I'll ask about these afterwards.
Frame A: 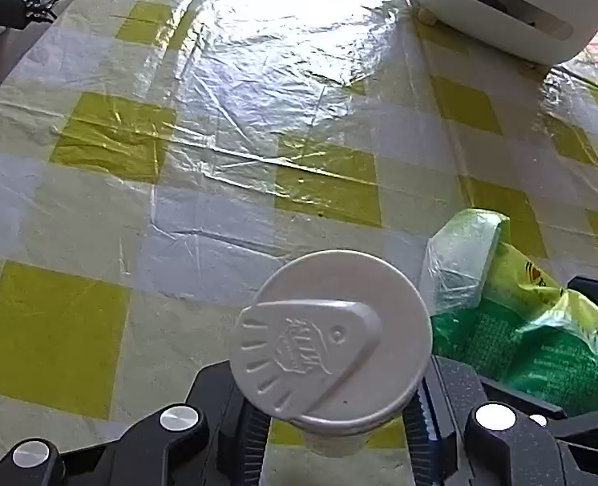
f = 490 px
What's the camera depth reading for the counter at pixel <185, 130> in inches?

Roughly 9.9 inches.

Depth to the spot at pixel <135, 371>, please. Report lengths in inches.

Around 6.8 inches.

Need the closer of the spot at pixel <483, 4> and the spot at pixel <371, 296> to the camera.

It looks like the spot at pixel <371, 296> is nearer.

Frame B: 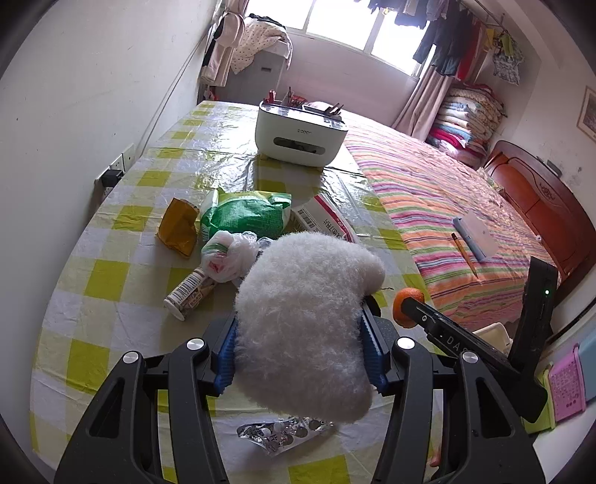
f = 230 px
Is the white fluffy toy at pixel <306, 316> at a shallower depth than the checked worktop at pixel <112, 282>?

Yes

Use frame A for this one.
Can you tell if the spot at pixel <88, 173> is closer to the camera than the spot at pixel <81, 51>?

Yes

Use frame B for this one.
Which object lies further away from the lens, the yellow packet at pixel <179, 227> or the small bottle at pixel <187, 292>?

The yellow packet is farther.

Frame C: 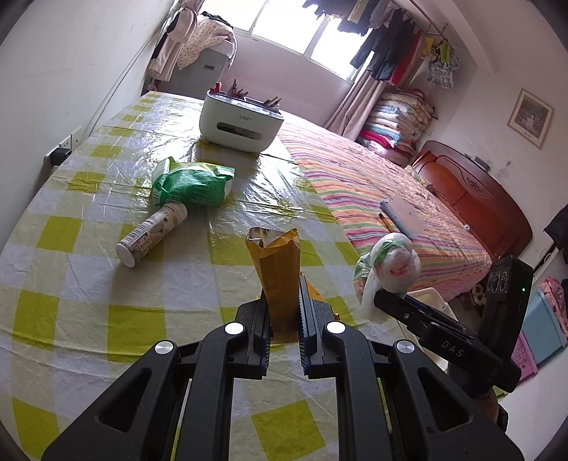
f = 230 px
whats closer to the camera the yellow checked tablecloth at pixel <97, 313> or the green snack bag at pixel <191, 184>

The yellow checked tablecloth is closest.

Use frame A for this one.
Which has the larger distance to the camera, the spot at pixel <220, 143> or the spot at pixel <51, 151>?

The spot at pixel <220, 143> lies farther out.

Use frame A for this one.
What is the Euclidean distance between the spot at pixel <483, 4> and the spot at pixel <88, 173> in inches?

13.9 inches or so.

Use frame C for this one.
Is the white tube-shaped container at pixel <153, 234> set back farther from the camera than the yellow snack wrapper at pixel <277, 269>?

Yes

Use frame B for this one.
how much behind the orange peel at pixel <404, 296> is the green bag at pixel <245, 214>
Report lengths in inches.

My estimate is 1.7 inches.

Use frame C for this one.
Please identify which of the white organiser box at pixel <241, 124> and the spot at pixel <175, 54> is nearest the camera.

The white organiser box at pixel <241, 124>, I think.

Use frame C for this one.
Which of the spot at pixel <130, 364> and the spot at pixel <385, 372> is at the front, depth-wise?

The spot at pixel <385, 372> is in front.

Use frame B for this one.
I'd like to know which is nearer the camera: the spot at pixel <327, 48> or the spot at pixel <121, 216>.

It looks like the spot at pixel <121, 216> is nearer.

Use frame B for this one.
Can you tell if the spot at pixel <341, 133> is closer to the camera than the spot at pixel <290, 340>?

No

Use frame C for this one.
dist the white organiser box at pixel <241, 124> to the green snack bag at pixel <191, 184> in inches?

Approximately 10.8 inches.

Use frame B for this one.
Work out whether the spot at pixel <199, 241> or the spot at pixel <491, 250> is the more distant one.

The spot at pixel <491, 250>.

